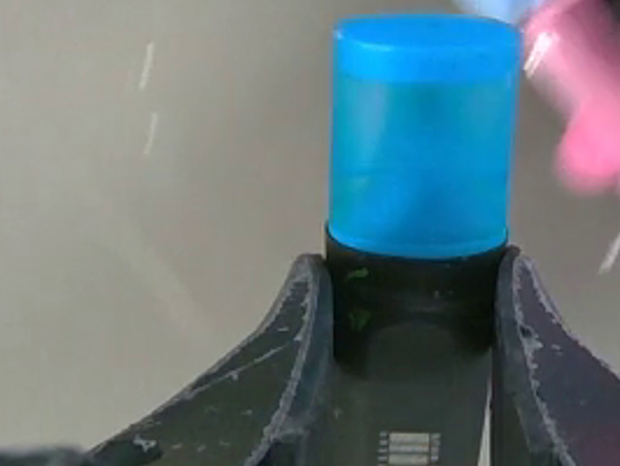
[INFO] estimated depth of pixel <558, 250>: 27.6 cm
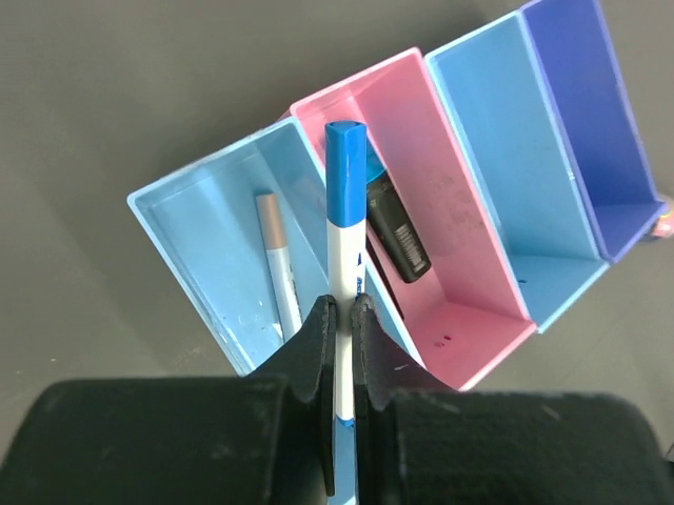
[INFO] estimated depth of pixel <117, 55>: 20.6 cm
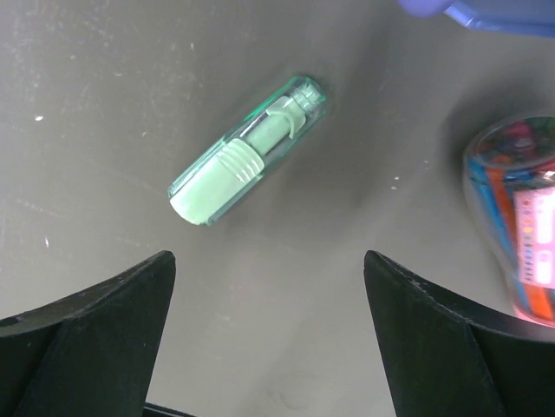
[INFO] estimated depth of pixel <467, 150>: 14.3 cm
